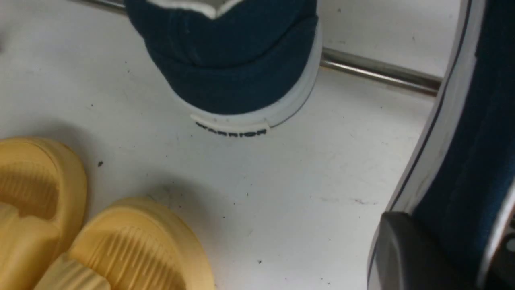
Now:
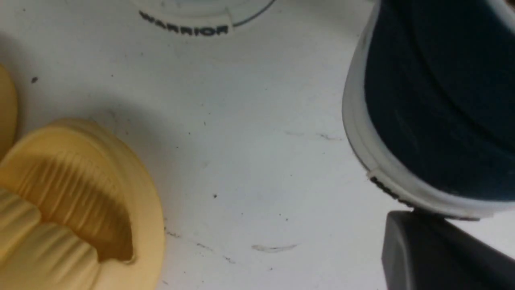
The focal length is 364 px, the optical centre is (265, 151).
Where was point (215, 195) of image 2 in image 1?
[259, 261]
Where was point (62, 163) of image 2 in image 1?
[125, 237]
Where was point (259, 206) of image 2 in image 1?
[301, 271]
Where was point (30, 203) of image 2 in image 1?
[100, 275]
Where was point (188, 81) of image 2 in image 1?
[231, 157]
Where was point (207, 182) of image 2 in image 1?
[252, 248]
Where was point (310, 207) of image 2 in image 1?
[350, 270]
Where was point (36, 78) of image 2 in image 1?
[101, 162]
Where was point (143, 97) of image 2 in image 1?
[193, 173]
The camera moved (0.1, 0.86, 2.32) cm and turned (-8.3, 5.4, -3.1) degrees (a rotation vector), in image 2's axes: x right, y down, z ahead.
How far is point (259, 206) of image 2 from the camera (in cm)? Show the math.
In image 1: (301, 271)
Lens distortion: small
Corrected for the turn = (301, 271) rotated by (8.3, -5.4, 3.1) degrees = (261, 215)
Parallax in y = 215 - 206 = 9 px, too small to triangulate
Depth by eye: about 21.1 cm
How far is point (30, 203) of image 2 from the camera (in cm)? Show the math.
In image 1: (100, 275)
Lens distortion: small
Corrected for the turn = (100, 275) rotated by (8.3, -5.4, 3.1) degrees = (58, 213)
Parallax in x = 58 - 30 = 28 px
Pixels from centre = 58 - 265 = -207 px
Depth = (focal length * move right - pixels from centre * move ahead) / parallax = (364 * 0.1 - (-207) * 2.32) / 28 = (36.4 - (-480.24)) / 28 = 516.64 / 28 = 18.5 cm
